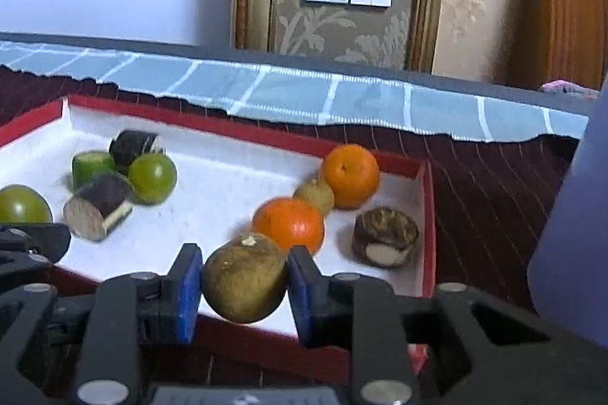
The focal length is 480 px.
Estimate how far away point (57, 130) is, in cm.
41.1
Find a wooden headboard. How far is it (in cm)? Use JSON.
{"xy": [568, 31], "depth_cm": 85.3}
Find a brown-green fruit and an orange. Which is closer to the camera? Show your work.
Brown-green fruit: at (244, 274), depth ≈ 12.7 cm
Orange: at (349, 168), depth ≈ 32.0 cm
Compare the depths: 12.7 < 32.0
Closer: brown-green fruit
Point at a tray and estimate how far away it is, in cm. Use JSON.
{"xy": [233, 166], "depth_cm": 38.3}
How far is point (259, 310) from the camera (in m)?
0.126
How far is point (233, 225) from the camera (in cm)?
31.1
